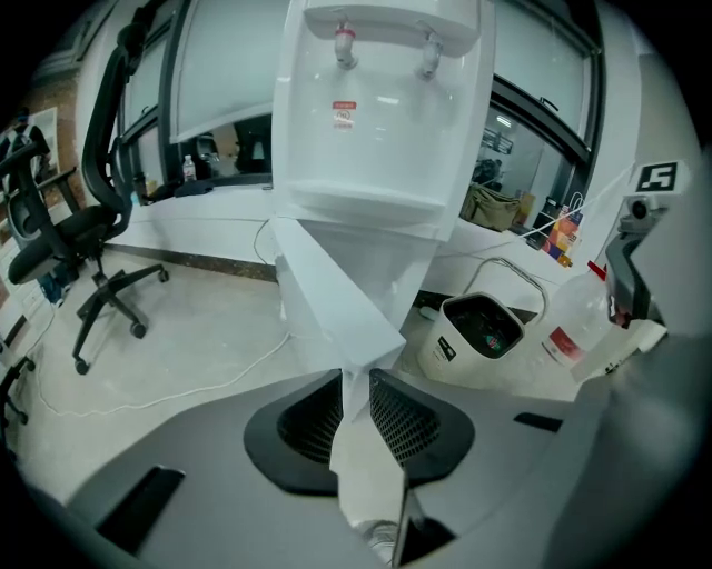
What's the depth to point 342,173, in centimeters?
Estimated at 23.3 centimeters.
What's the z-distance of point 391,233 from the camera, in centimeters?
Depth: 29.3 centimeters.
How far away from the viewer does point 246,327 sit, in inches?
I'd say 20.6 inches.
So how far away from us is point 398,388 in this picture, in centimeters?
Somewhere near 7.5 centimeters.
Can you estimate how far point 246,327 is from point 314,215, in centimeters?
Roughly 49.5 centimeters.
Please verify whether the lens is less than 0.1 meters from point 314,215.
No
